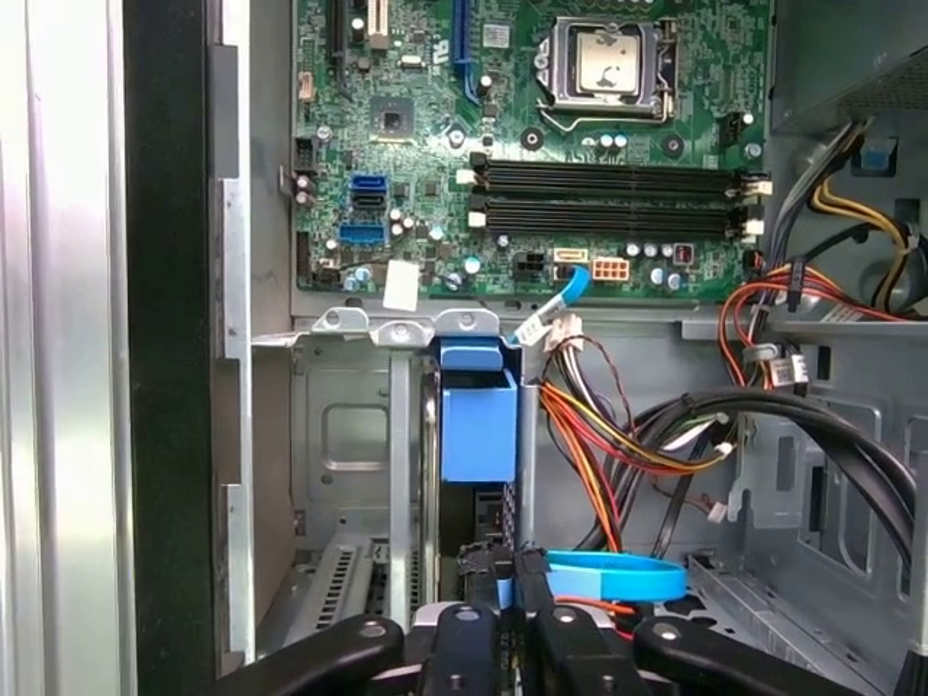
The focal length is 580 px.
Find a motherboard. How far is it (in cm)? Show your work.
Pixel: (495, 144)
Opposite edges: (293, 150), (763, 150)
Size in pixels = 763 - 293 = 470 px
True size ≈ 24.6 cm
Depth = focal length × true size / size in pixels = 580 × 24.6 / 470 = 30.4 cm
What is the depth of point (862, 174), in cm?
32.1
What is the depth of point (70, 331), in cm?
30.3
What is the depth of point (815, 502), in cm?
27.4
